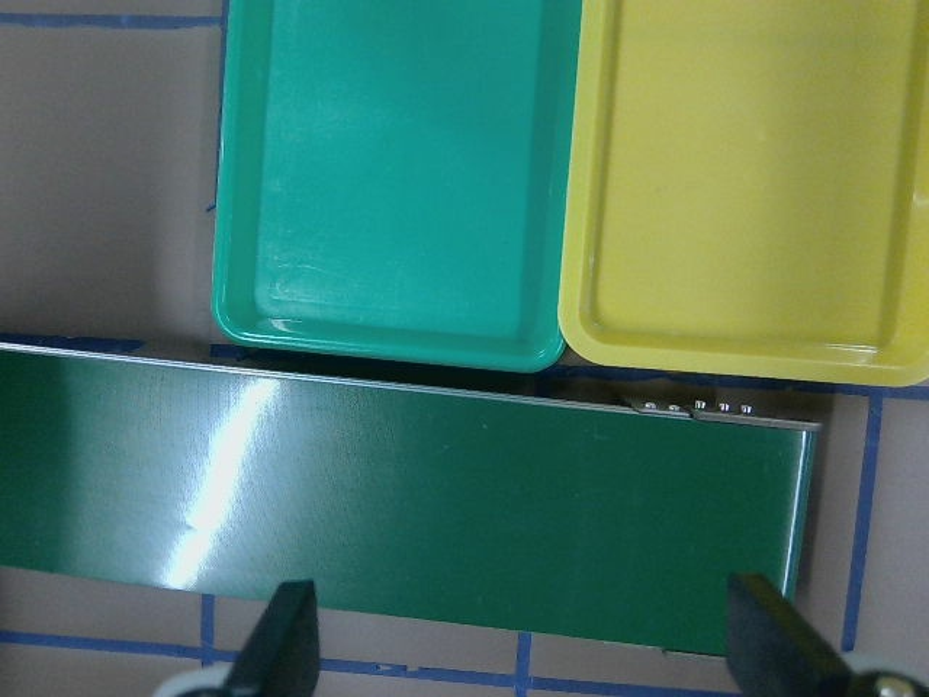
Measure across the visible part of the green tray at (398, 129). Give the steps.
Real size ≈ 24.1 cm
Opposite edges: (221, 168), (566, 186)
Size in pixels = √((566 - 221)² + (186 - 168)²) = 345 px
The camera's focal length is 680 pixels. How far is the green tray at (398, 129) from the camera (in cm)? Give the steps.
Depth = focal length · real size / size in pixels = 680 · 24.1 / 345 = 47.5 cm
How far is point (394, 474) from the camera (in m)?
0.432
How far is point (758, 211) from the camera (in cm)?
47.2
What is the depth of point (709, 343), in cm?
47.6
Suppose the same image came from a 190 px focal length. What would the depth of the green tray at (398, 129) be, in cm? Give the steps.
Depth = focal length · real size / size in pixels = 190 · 24.1 / 345 = 13.3 cm
